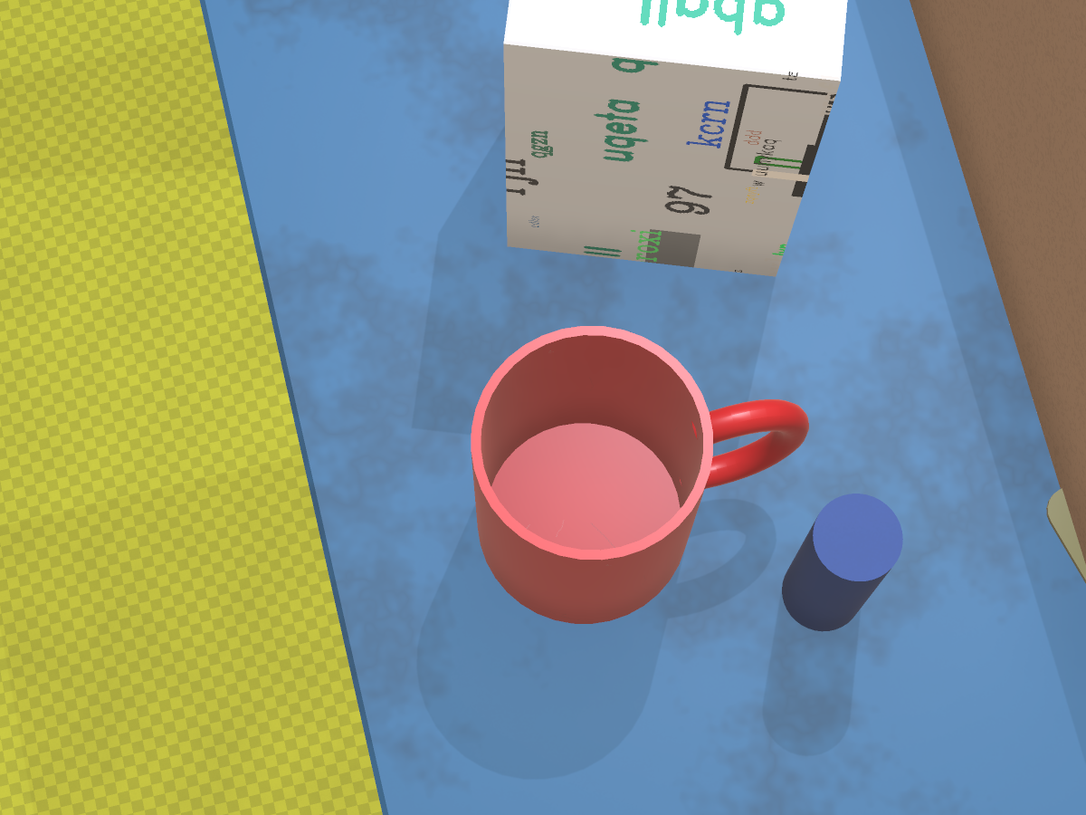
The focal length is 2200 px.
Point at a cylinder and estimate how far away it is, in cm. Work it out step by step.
Position in the image: (842, 561)
Edges: (806, 536), (875, 588)
Apparent span = √((875 − 806)² + (588 − 536)²) = 86 px
Physical span ≈ 2.7 cm
Depth = focal length × physical span ÷ apparent span = 2200 × 2.7 ÷ 86 = 69.1 cm
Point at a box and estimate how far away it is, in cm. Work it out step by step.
Position in the image: (666, 126)
Edges: (505, 138), (821, 138)
Apparent span = 821 − 505 = 316 px
Physical span ≈ 9.9 cm
Depth = focal length × physical span ÷ apparent span = 2200 × 9.9 ÷ 316 = 68.9 cm
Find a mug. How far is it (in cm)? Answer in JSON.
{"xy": [604, 468], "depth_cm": 75.4}
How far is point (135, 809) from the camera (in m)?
1.536
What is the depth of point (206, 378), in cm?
162.4
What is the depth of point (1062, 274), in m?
0.706
